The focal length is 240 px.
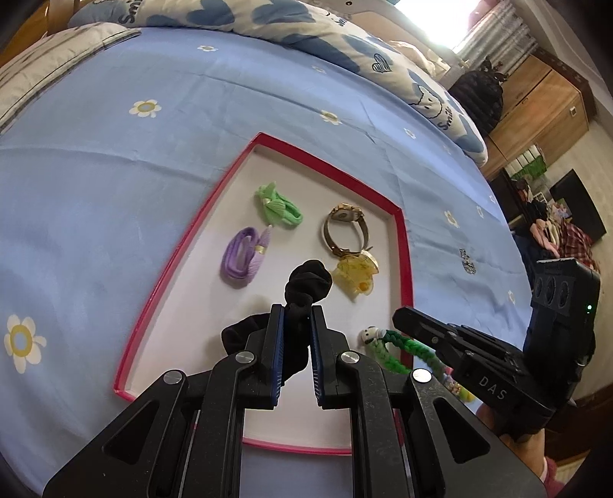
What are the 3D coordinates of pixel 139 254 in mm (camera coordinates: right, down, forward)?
(-120, 2, 154)

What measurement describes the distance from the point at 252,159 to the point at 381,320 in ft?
0.74

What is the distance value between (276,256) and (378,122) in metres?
0.47

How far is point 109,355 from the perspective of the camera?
0.11 m

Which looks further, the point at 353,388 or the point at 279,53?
the point at 279,53

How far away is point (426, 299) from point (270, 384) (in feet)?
0.89

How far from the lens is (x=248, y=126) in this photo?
0.922 feet

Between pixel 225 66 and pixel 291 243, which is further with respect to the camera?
pixel 225 66

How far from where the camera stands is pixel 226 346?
0.439 ft

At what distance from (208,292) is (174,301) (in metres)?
0.03

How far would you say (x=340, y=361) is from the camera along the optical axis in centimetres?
7.5

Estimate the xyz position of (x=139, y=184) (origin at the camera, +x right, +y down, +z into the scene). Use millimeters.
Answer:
(-145, -63, 179)

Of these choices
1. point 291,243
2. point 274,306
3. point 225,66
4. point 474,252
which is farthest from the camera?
point 474,252

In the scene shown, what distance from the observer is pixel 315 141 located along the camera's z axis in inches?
12.85

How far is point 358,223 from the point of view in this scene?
276 mm

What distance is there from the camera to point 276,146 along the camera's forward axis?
0.26 meters

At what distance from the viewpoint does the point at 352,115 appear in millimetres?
434
